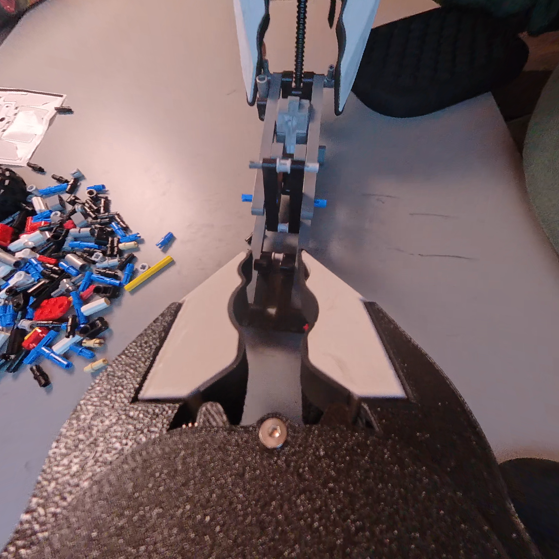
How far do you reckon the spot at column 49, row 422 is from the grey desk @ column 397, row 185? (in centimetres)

30.2 cm

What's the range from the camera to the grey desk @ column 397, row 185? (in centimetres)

20.8 cm

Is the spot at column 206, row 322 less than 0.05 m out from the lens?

Nope

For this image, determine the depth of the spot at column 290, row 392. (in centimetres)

15.1 cm

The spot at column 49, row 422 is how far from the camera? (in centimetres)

15.0 cm

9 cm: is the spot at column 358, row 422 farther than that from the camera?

Nope

